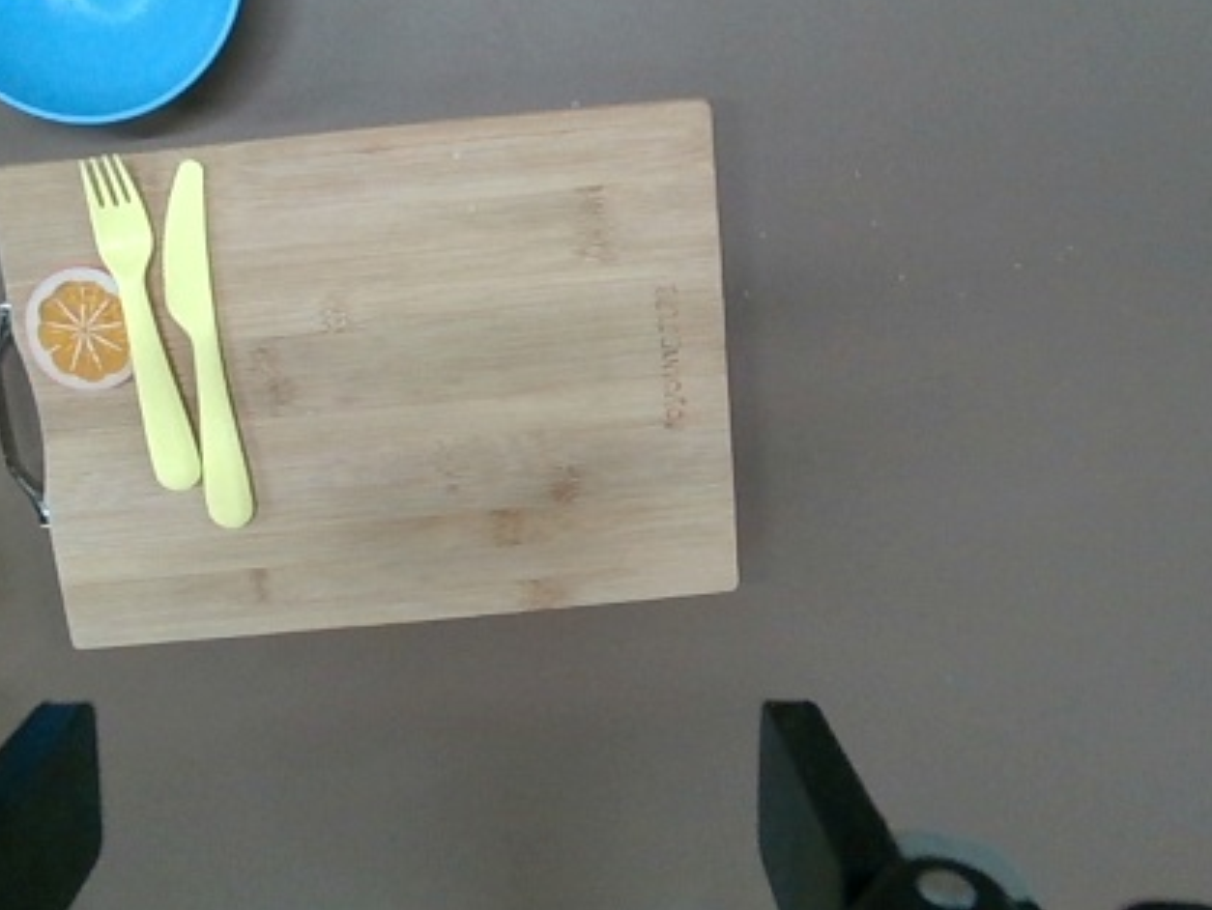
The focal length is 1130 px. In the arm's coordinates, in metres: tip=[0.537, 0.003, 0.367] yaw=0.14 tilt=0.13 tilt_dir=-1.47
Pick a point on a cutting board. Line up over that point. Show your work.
Cutting board: pixel (476, 305)
Going straight down, the gripper lands at: (483, 266)
Offset right in the image ≈ -0.003 m
Offset up in the image ≈ -0.019 m
Image right, in the arm's axes = (cos(yaw), sin(yaw)) = (cos(0.14), sin(0.14)) = (0.990, 0.140)
Image up, in the arm's axes = (-sin(yaw), cos(yaw)) = (-0.140, 0.990)
Move = offset right · image right + offset up · image up = -0.003 · (0.990, 0.140) + (-0.019) · (-0.140, 0.990) = (0.000, -0.019) m
New position = tip + move = (0.537, 0.003) + (0.000, -0.019) = (0.537, -0.016) m
Distance to move = √(0.000² + (-0.019)²) = 0.019 m
Lined up to begin with (within 0.02 m)? 0.019 < 0.02, so yes
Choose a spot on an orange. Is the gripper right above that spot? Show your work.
Orange: pixel (76, 320)
Going straight down, the gripper lands at: (483, 266)
Offset right in the image ≈ -0.187 m
Offset up in the image ≈ -0.020 m
Image right, in the arm's axes = (cos(yaw), sin(yaw)) = (cos(0.14), sin(0.14)) = (0.990, 0.140)
Image up, in the arm's axes = (-sin(yaw), cos(yaw)) = (-0.140, 0.990)
Move = offset right · image right + offset up · image up = -0.187 · (0.990, 0.140) + (-0.020) · (-0.140, 0.990) = (-0.182, -0.046) m
New position = tip + move = (0.537, 0.003) + (-0.182, -0.046) = (0.355, -0.043) m
Distance to move = √((-0.182)² + (-0.046)²) = 0.188 m
Lined up (within 0.02 m)? 0.188 ≥ 0.02, so no
